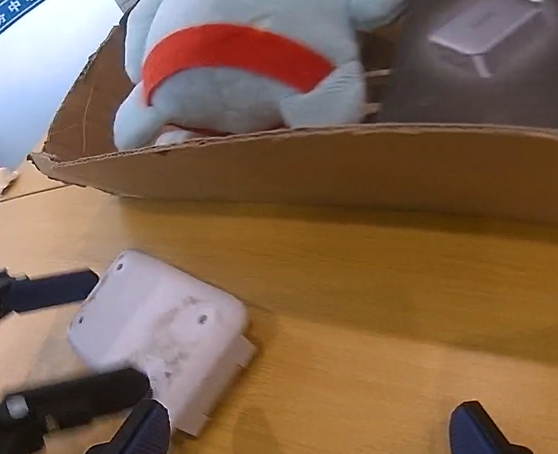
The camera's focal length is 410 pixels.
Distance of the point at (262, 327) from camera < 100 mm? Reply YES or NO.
NO
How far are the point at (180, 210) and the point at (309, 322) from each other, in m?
Just about 0.138 m.
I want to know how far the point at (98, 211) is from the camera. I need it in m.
The camera is 0.335 m from the point at (98, 211).
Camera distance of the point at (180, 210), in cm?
Roughly 27.0 cm from the viewpoint.
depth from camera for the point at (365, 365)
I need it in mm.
Around 146 mm.
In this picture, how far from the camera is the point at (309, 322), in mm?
Close to 169 mm.
